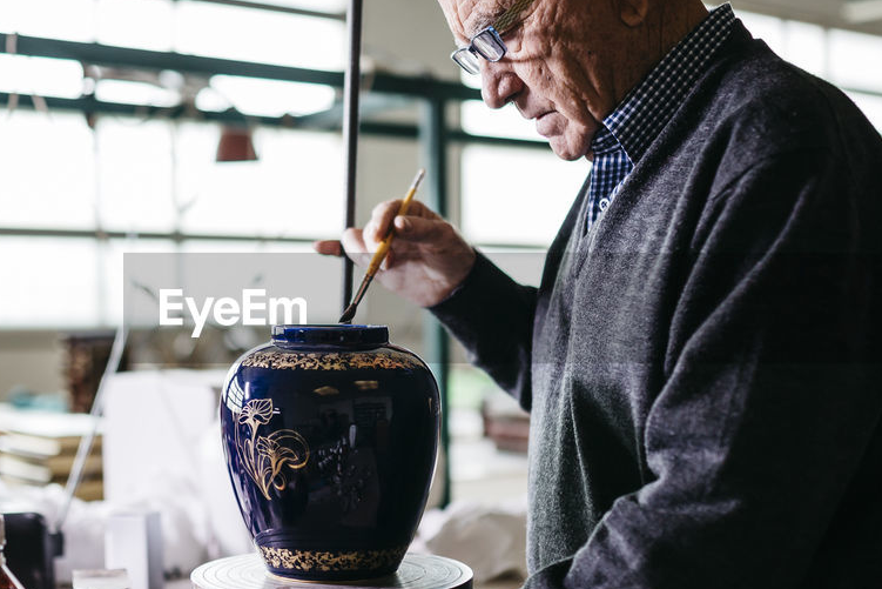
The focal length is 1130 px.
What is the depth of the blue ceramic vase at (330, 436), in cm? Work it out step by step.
Endpoints: (332, 323), (332, 581)
Physical span ≈ 23.3 cm
Span in the image = 581 - 323 = 258 px
Distance from the camera = focal length · physical span / span in the image = 1130 · 23.3 / 258 = 102.1 cm
